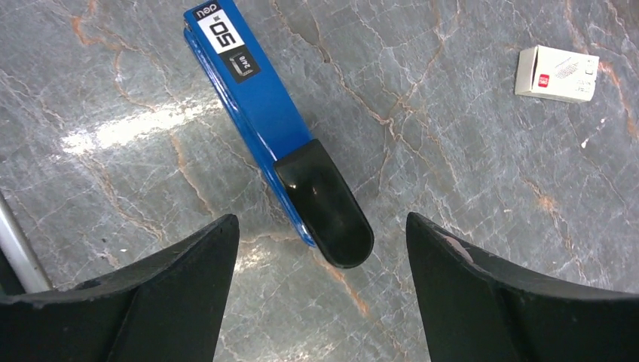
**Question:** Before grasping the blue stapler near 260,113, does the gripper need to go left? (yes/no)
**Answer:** Yes.

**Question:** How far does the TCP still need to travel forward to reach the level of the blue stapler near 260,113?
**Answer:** 37 mm.

